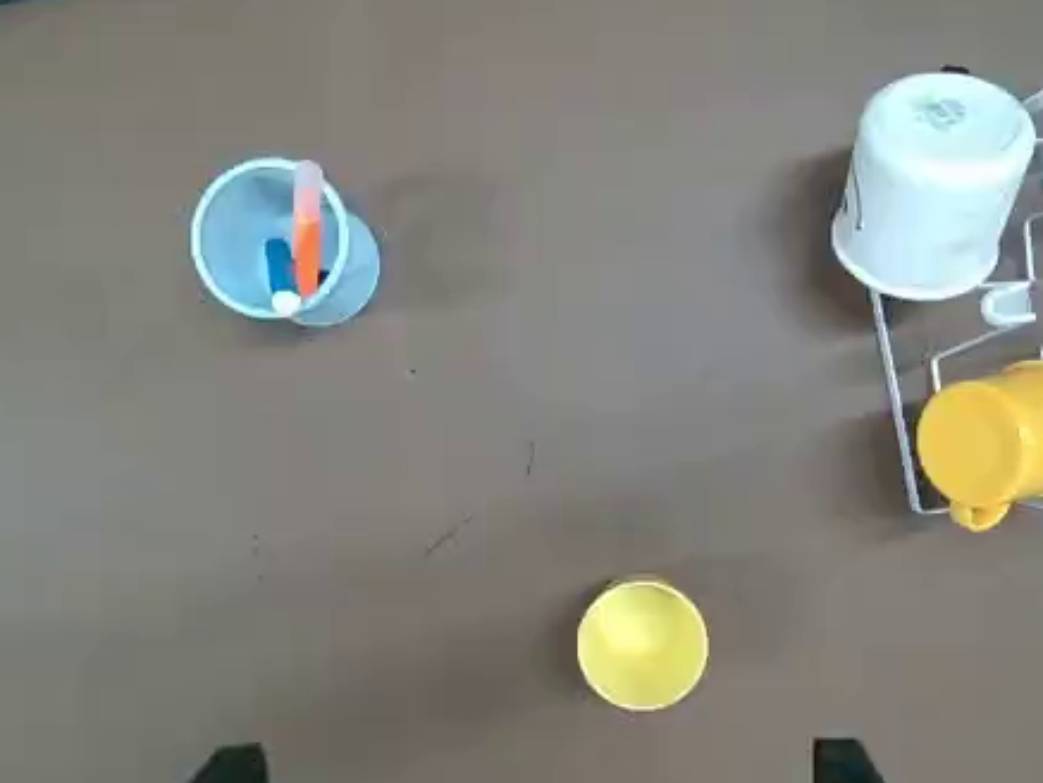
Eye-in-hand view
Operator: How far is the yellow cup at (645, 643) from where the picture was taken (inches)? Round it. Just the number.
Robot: 23
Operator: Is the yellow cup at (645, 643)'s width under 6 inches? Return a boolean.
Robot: True
